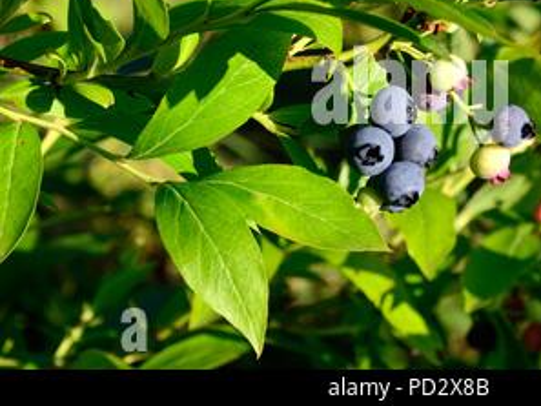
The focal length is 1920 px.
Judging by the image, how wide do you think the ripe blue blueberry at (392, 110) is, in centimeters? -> 1.4 cm
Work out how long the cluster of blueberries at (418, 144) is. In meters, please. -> 0.052 m
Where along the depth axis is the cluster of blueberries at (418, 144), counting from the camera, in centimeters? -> 55.8 cm
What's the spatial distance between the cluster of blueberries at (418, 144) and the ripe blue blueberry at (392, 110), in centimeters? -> 1.6 cm
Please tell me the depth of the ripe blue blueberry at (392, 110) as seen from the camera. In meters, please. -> 0.548 m
